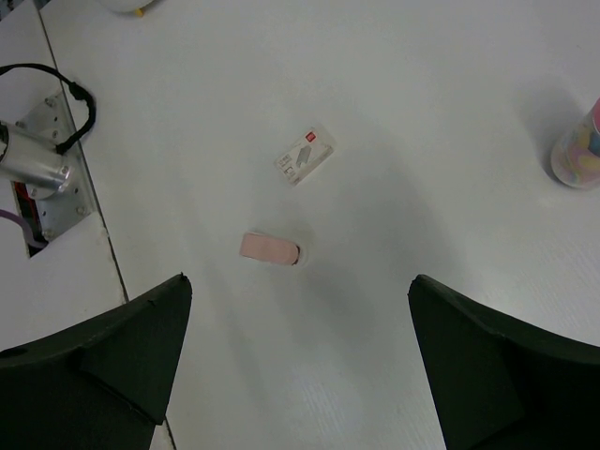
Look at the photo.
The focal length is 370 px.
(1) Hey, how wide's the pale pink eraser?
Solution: about 2.3 cm
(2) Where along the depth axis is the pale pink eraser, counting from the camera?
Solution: about 34.9 cm
